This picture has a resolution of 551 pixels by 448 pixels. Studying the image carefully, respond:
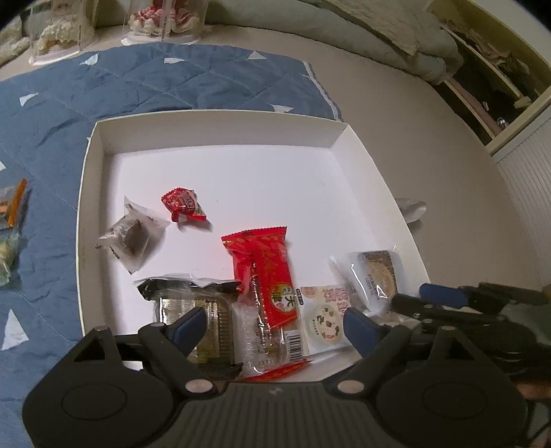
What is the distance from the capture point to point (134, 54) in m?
0.311

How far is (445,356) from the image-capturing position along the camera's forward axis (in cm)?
6.8

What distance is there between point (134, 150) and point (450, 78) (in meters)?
1.521

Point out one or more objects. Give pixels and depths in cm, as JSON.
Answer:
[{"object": "round pastry", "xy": [375, 277], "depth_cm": 24.4}, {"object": "white barcode label", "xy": [294, 343], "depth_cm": 19.7}, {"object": "small red candy wrapper", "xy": [183, 205], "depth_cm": 22.3}, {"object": "long red snack packet", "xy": [263, 272], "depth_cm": 21.1}, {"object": "pale square packet", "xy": [325, 319], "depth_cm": 23.2}]

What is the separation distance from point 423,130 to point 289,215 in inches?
24.75

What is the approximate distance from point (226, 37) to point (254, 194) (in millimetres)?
553

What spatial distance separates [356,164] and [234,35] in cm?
55.4

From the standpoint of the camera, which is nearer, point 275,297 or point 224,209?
point 275,297

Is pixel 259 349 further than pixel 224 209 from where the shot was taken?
No

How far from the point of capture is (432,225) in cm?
41.1

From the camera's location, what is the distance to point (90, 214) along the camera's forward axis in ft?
0.600

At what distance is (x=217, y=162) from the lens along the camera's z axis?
0.923 ft

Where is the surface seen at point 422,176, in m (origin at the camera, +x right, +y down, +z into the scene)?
(0.319, -0.164, 0.475)

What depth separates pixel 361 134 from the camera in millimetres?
448

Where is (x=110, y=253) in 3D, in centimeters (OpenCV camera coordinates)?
(-15.0, 0.2, 20.0)

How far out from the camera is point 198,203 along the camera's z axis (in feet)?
0.808

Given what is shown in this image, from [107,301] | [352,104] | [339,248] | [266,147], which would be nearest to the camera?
[107,301]

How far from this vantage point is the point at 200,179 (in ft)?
0.867
